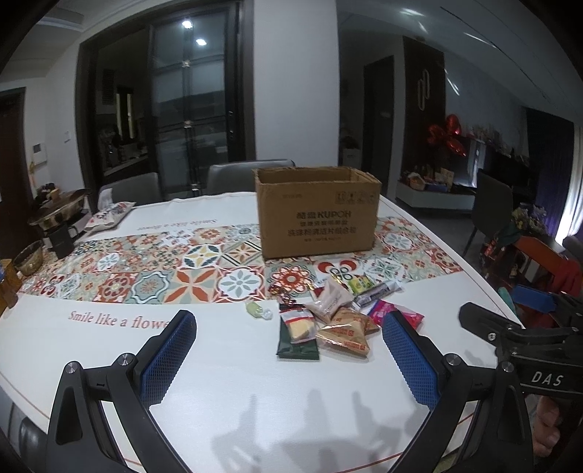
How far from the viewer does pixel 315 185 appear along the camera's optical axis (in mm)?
382

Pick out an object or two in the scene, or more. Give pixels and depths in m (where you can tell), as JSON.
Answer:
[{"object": "white tablecloth", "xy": [226, 366], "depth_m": 0.240}, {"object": "patterned tile-print runner", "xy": [163, 270], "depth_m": 0.412}, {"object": "small bowl", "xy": [29, 257]}, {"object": "small pale green wrapped candy", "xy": [257, 311], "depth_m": 0.325}, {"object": "metal pot", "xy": [59, 210]}, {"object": "dark green flat packet", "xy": [298, 350], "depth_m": 0.254}]

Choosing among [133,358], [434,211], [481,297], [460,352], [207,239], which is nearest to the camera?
[133,358]

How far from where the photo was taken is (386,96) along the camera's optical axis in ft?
8.29

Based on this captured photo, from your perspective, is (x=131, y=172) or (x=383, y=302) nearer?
(x=383, y=302)

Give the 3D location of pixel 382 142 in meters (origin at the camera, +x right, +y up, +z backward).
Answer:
(1.338, 1.394, -2.933)

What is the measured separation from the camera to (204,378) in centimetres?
22.0

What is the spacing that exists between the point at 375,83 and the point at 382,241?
344.7 centimetres

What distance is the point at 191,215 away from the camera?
2.191 ft

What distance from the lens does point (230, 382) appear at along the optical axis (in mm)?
221

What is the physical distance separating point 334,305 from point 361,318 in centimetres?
4.9

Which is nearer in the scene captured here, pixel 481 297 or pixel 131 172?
pixel 481 297

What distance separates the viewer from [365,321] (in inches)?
10.36

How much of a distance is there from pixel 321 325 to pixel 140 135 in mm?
4284

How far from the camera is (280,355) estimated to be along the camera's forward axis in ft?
0.83

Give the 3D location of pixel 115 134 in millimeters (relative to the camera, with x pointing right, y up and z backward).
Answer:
(-2540, 1527, -2277)

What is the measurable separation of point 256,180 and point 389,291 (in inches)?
11.90

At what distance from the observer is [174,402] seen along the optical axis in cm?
18.4
